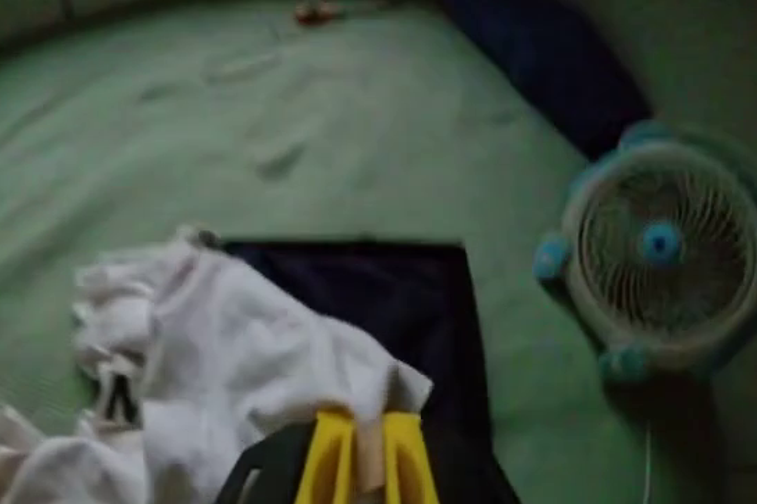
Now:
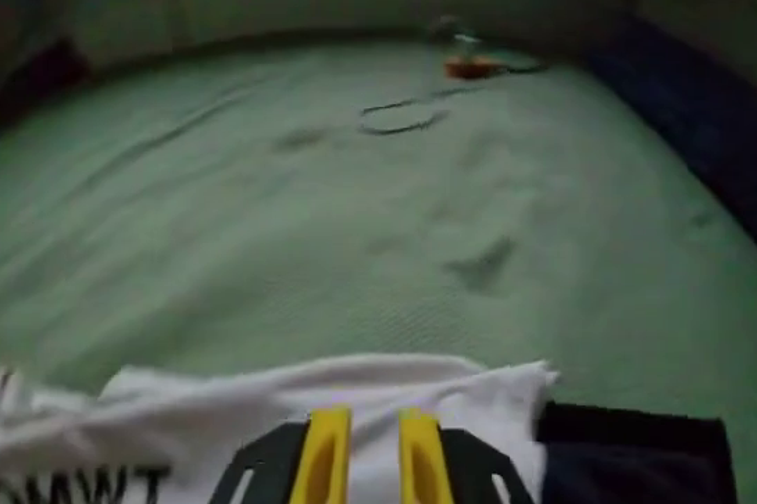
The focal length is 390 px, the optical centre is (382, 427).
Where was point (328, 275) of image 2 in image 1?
[166, 185]
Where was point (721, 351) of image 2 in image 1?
[491, 209]
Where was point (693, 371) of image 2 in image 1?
[456, 222]
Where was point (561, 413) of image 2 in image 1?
[310, 242]
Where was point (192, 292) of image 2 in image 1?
[73, 210]
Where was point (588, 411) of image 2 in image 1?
[331, 240]
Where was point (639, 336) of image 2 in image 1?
[405, 200]
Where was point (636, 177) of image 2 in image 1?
[444, 90]
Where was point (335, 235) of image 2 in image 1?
[174, 158]
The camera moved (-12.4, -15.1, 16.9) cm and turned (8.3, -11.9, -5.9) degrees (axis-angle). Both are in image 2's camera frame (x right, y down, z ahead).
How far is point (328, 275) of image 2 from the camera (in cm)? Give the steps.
In image 1: (166, 185)
Lens distortion: too large to triangulate
Depth ≈ 41.4 cm
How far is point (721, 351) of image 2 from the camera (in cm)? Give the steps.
In image 1: (491, 209)
Lens distortion: too large to triangulate
Depth ≈ 40.3 cm
